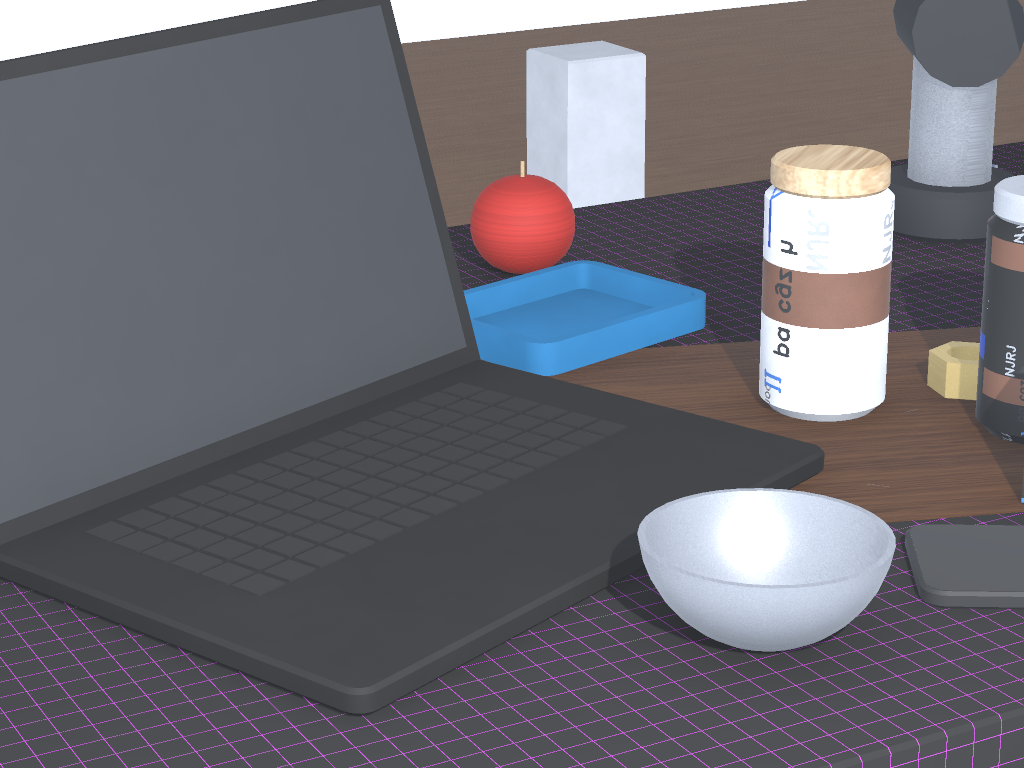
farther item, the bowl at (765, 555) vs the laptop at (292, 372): the laptop
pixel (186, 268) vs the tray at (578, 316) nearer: pixel (186, 268)
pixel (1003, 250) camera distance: 1.130 m
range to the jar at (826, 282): 1.161 m
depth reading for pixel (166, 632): 0.938 m
